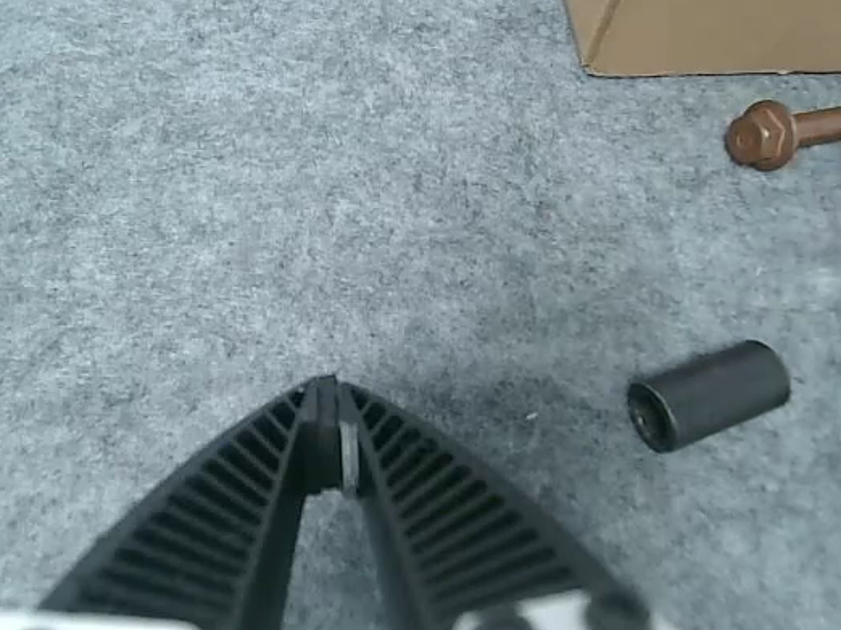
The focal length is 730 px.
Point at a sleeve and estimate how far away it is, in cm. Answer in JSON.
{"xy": [708, 395], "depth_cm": 17.2}
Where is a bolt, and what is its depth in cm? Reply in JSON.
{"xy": [772, 132], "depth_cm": 21.0}
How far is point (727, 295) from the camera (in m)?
0.203
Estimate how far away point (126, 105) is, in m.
0.219
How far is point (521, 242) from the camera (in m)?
0.206
